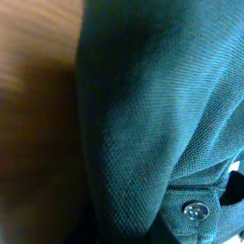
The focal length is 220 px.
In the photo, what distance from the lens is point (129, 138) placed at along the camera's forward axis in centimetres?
6.2

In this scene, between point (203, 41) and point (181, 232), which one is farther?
point (181, 232)

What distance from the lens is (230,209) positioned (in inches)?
4.51

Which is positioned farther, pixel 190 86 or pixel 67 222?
pixel 67 222

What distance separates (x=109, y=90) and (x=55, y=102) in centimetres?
2.5

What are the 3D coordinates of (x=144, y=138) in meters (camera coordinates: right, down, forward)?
(0.007, 0.005, 0.064)

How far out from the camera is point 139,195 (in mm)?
63

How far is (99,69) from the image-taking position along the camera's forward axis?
0.062m

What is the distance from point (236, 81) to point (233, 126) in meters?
0.021

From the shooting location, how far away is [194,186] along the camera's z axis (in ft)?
0.302

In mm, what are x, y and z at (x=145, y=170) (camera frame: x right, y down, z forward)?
(7, 14, 65)

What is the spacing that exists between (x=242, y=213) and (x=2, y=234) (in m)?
0.121

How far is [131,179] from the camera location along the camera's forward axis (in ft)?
0.207

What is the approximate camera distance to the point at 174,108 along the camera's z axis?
0.065m

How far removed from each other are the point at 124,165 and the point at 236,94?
0.050 metres

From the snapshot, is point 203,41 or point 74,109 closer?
point 203,41

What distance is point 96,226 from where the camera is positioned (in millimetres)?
64
